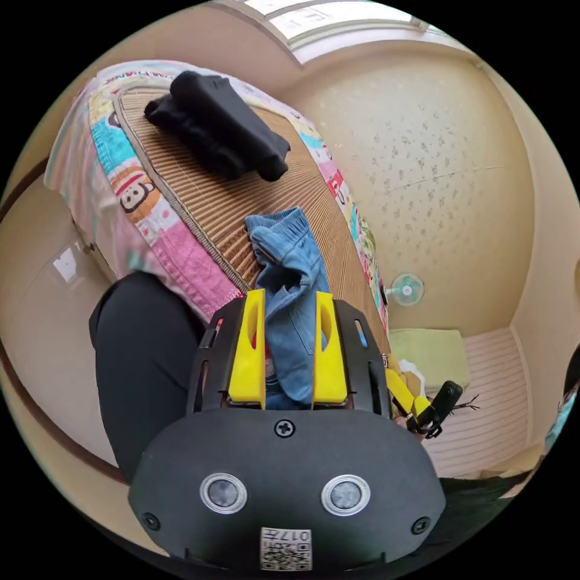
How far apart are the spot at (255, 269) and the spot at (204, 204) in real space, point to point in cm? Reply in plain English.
Between the spot at (255, 269) and the spot at (204, 204), the distance is 12.2 cm.
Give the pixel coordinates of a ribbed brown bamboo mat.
(211, 199)
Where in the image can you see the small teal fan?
(406, 290)
